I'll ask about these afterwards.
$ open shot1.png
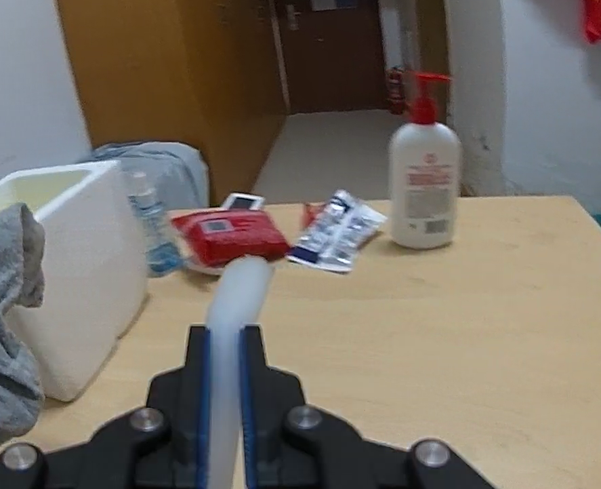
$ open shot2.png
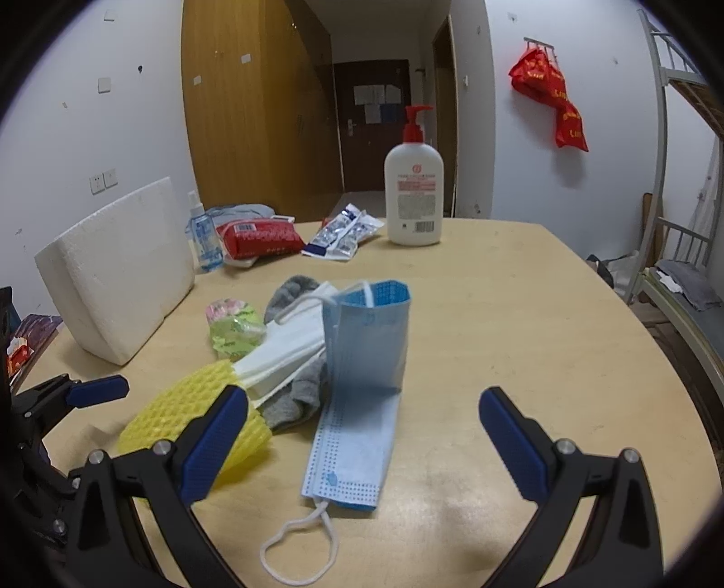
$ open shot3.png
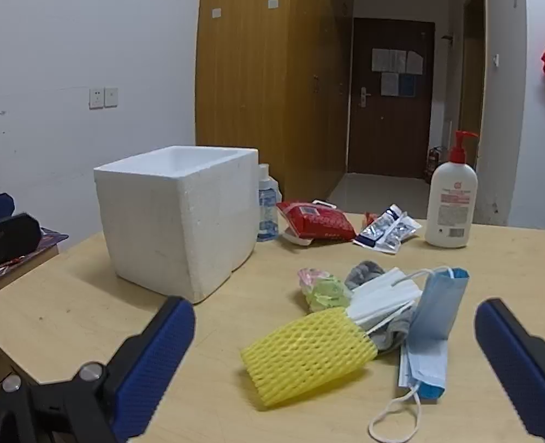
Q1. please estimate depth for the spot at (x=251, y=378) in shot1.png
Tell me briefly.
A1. Looks like 9.4 cm.

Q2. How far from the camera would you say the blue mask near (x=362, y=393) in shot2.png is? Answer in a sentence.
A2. The blue mask near (x=362, y=393) in shot2.png sits about 17.1 cm away.

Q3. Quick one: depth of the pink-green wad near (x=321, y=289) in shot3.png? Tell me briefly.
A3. Looks like 36.1 cm.

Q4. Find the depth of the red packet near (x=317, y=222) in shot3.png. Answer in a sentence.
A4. It's about 53.2 cm away.

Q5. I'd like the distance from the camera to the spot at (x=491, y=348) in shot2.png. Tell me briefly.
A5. Depth: 21.6 cm.

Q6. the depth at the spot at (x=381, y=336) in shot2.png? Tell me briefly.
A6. Around 13.3 cm.

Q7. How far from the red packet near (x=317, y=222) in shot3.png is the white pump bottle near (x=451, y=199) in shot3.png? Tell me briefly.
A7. Straight line: 22.3 cm.

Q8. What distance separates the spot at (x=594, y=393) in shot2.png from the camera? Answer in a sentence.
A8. Its depth is about 15.8 cm.

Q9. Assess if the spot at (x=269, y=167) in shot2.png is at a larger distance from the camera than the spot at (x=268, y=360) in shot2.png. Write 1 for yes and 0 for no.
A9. 1

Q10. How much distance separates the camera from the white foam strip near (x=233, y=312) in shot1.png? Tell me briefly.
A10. 12.6 cm.

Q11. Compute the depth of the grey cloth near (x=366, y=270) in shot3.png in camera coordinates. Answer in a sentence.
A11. I'd estimate 42.0 cm.

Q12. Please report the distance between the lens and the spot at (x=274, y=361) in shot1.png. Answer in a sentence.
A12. Its depth is about 35.1 cm.

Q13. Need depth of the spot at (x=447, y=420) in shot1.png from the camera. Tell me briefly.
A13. Around 28.0 cm.

